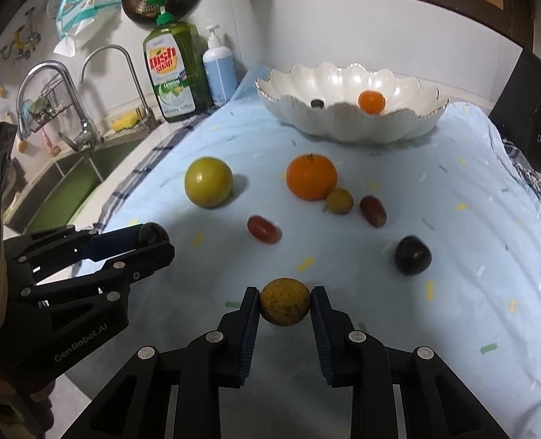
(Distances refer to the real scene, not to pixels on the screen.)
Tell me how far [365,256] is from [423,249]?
0.147 feet

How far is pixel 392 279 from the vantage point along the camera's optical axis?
14.5cm

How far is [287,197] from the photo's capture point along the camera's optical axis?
217mm

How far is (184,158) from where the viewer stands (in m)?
0.299

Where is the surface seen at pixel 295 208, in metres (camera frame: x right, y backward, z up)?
(0.022, -0.206, 0.010)

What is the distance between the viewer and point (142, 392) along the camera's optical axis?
45 mm

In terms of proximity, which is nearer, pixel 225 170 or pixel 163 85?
pixel 225 170

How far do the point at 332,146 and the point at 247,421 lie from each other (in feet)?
0.937

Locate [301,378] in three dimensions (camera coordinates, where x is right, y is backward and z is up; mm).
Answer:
(17, -111, -93)

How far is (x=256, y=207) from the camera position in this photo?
0.701ft

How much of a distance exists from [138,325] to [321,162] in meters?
0.204

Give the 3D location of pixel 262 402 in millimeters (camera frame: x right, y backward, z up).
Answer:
(-7, -104, -106)

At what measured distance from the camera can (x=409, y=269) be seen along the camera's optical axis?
0.456ft

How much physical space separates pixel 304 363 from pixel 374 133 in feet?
0.756

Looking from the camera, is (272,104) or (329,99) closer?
(272,104)

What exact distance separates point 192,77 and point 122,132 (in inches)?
12.60

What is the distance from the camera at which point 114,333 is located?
7.8cm

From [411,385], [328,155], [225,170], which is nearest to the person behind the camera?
[411,385]

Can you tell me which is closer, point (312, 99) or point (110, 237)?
point (110, 237)

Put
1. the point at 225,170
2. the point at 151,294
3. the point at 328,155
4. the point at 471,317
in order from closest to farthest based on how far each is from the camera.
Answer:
the point at 471,317 → the point at 151,294 → the point at 225,170 → the point at 328,155

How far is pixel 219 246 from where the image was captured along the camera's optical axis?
0.620 ft

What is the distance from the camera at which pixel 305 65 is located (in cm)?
40.5

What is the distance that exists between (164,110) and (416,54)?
0.542 metres
